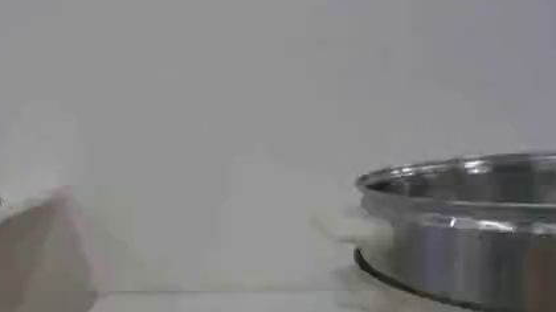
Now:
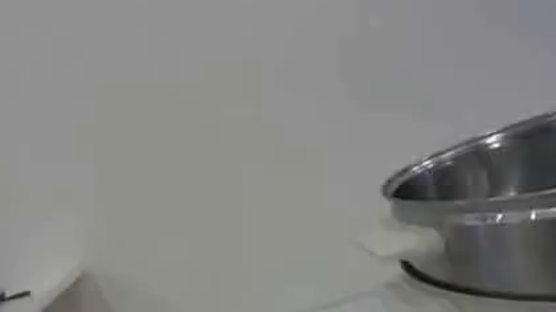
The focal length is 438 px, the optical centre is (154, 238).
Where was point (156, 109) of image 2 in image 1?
[171, 50]
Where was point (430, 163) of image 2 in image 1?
[410, 171]
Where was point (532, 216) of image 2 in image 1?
[481, 226]
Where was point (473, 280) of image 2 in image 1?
[412, 279]
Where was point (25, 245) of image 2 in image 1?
[8, 154]
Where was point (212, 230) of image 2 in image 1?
[193, 187]
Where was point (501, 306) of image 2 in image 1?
[428, 307]
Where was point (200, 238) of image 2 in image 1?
[180, 192]
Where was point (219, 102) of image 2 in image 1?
[234, 60]
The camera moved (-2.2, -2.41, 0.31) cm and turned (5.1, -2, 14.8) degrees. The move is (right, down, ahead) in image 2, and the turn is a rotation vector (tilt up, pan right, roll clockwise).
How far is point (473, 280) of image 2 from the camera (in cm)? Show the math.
In image 1: (412, 279)
Lens distortion: small
With the camera's turn undone = (412, 279) rotated by (-5.1, 2, -14.8) degrees = (441, 248)
Shift in x = 441 − 473 = -32 px
Pixels from centre = 441 − 154 = 287 px
Depth = (focal length × move right − pixels from centre × move ahead) / shift = (438 × (-2.2) − 287 × 0.31) / (-32) = (-963.6 − 88.97) / (-32) = -1052.57 / (-32) = 32.9 cm
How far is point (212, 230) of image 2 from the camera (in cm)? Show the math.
In image 1: (193, 187)
Lens distortion: small
With the camera's turn undone = (193, 187) rotated by (-5.1, 2, -14.8) degrees = (199, 216)
Shift in y = 216 − 230 = -14 px
Pixels from centre = 216 − 238 = -22 px
Depth = (focal length × move down − pixels from centre × move ahead) / shift = (438 × (-2.41) − (-22) × 0.31) / (-14) = (-1055.58 − (-6.82)) / (-14) = -1048.76 / (-14) = 74.9 cm
